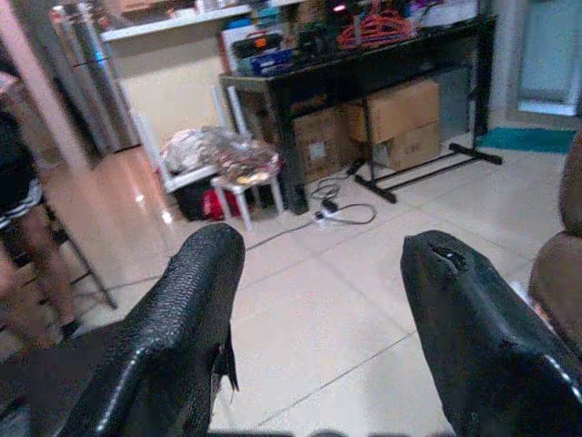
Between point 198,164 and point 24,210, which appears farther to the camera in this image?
point 198,164

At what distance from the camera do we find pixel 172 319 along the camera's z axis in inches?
2.44

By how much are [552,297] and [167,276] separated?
825 millimetres

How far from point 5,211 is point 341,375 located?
107.5 centimetres

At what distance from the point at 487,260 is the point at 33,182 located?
1394 millimetres

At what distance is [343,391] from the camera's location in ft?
3.32

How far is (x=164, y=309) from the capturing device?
63 mm

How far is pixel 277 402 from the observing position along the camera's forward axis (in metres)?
1.02

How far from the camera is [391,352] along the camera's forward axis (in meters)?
1.09

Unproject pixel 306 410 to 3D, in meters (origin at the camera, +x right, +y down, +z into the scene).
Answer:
(0.023, 0.512, 0.992)

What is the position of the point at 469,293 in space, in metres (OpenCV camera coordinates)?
(0.032, 0.014, 0.069)

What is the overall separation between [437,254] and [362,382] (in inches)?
41.51

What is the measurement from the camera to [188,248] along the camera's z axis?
0.273 feet

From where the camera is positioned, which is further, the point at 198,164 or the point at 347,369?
the point at 198,164

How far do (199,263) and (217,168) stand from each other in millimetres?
1742

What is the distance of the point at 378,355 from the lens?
1089mm

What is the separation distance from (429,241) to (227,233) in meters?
0.05

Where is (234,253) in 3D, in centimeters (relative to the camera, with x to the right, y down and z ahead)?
(-1.5, 0.9, 9.1)

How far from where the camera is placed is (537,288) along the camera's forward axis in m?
0.75

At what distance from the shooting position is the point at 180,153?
6.393 ft
